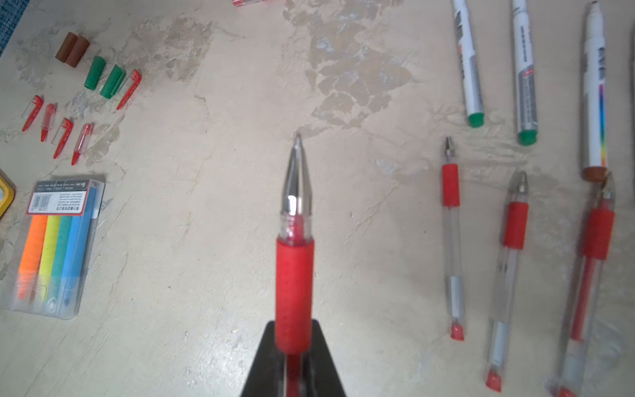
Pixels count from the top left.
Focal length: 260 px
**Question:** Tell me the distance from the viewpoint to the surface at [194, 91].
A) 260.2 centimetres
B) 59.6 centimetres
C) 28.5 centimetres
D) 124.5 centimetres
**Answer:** C)

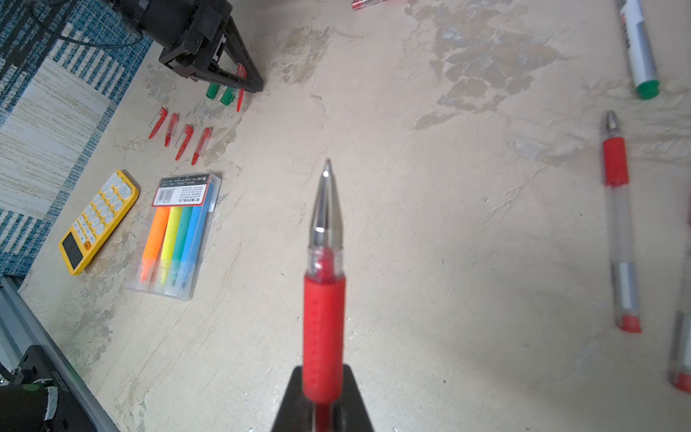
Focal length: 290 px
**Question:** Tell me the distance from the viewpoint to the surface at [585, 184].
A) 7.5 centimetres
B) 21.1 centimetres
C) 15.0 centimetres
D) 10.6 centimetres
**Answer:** B)

